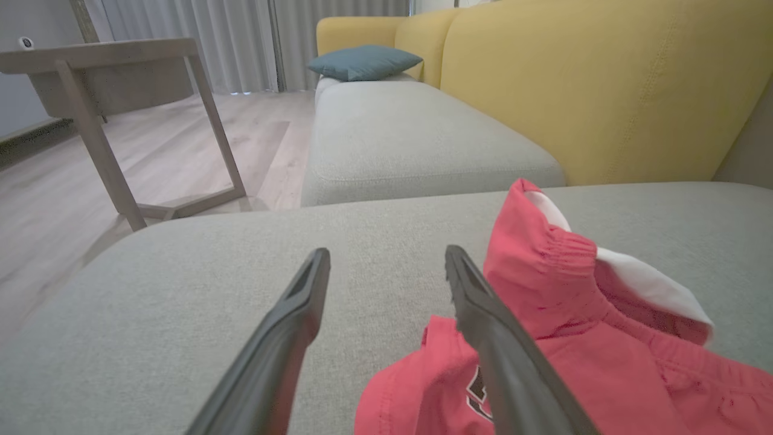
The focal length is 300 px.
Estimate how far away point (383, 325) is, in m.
0.225
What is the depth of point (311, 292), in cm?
8.4
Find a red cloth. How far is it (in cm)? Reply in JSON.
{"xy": [653, 385], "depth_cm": 13.4}
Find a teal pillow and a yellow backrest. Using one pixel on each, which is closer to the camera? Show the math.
Teal pillow: at (366, 62), depth ≈ 149.2 cm
Yellow backrest: at (621, 79), depth ≈ 53.0 cm
Comparison: 53.0 < 149.2
Closer: yellow backrest
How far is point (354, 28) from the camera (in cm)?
239.7
